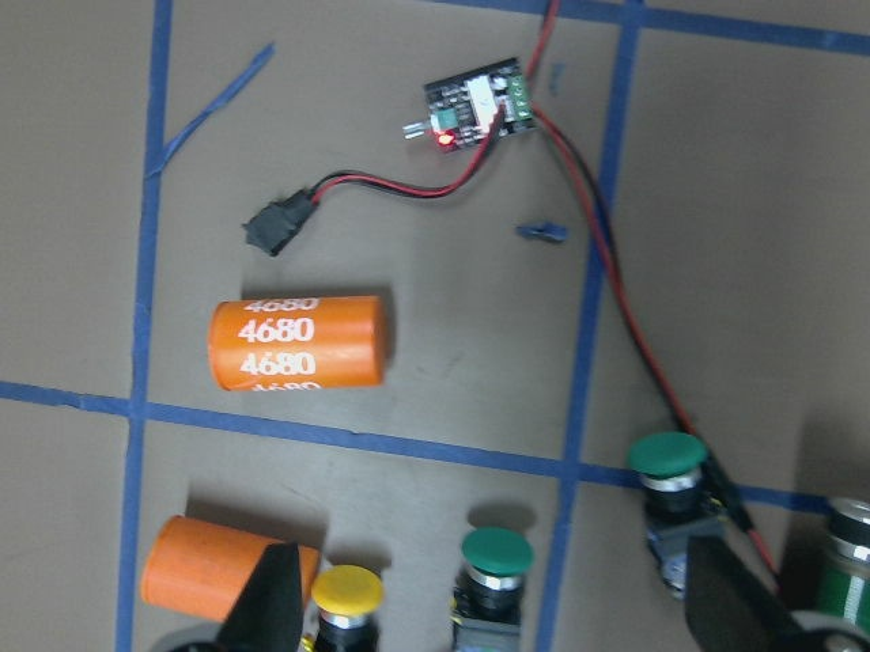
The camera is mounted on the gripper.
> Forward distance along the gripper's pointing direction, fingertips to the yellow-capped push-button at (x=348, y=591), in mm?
Approx. 163 mm.
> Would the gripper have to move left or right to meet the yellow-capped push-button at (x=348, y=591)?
Left.
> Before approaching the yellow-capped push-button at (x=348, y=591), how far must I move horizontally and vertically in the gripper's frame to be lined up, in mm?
61 mm left, 101 mm down.
